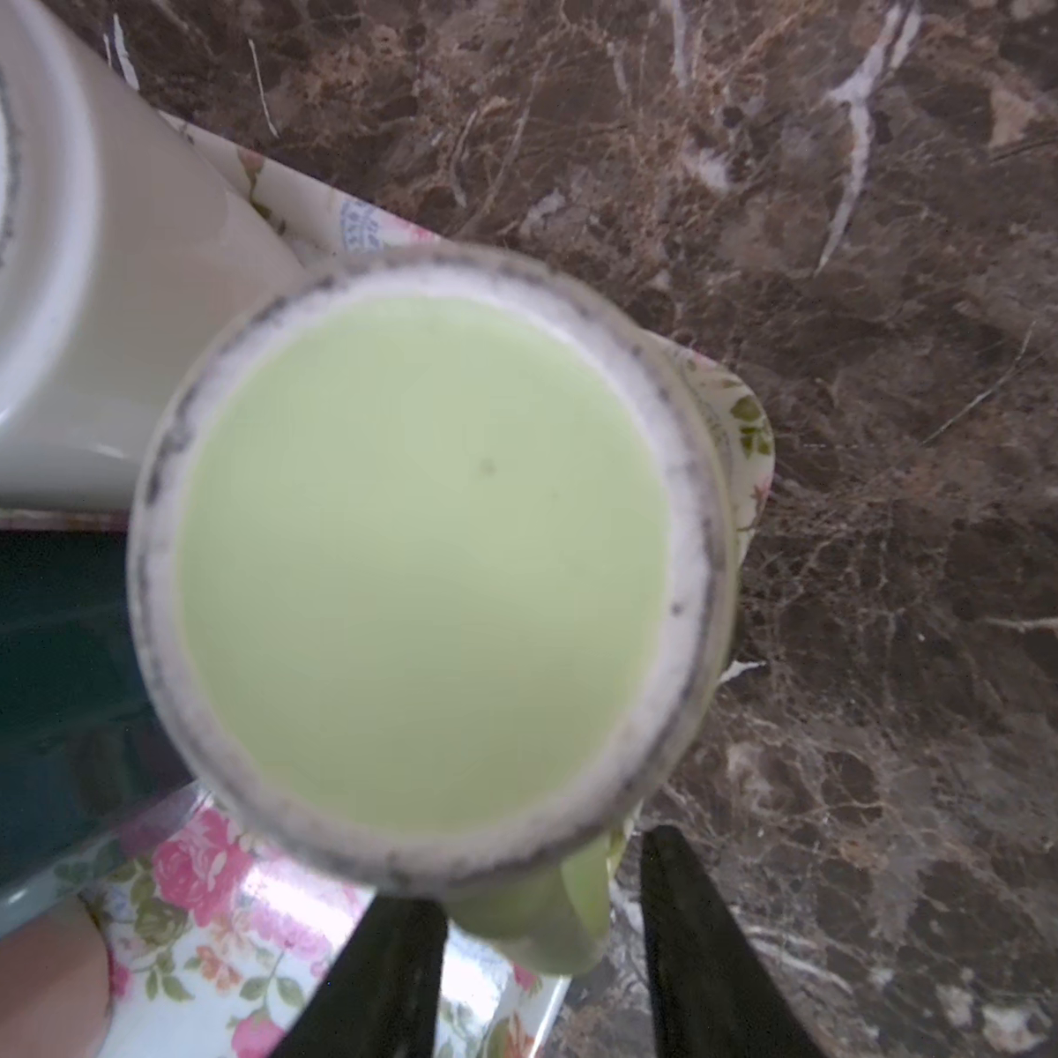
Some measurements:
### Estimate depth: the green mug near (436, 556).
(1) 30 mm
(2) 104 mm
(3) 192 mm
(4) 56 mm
4

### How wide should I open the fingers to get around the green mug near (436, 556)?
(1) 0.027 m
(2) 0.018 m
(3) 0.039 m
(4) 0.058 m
4

